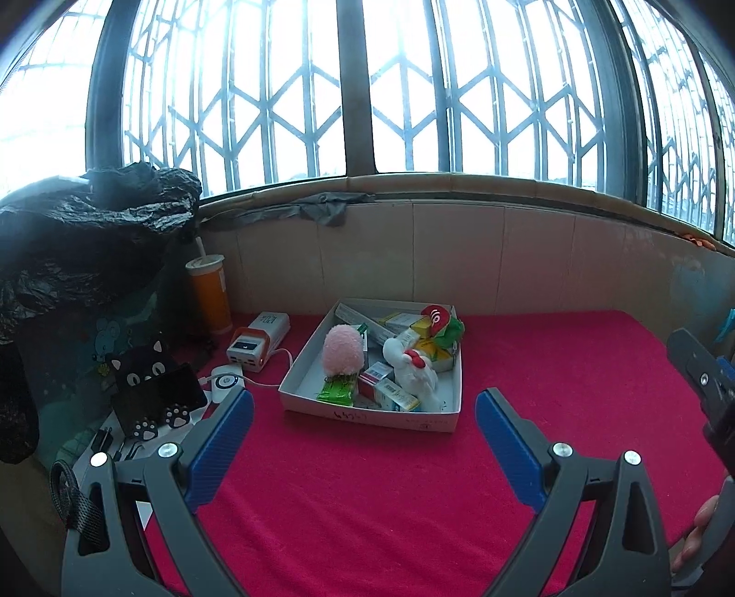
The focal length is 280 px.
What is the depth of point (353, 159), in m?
0.61
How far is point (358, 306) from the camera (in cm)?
62.5
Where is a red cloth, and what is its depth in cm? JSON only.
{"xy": [320, 506], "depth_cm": 25.6}
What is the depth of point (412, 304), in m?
0.60
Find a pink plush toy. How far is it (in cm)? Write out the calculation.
Pixel: (340, 355)
Endpoints: (340, 324), (344, 375)
Apparent size = √((344 − 340)² + (375 − 324)²) = 51 px
Real size ≈ 7.3 cm
Depth = focal length × real size ÷ apparent size = 280 × 7.3 ÷ 51 = 40.1 cm
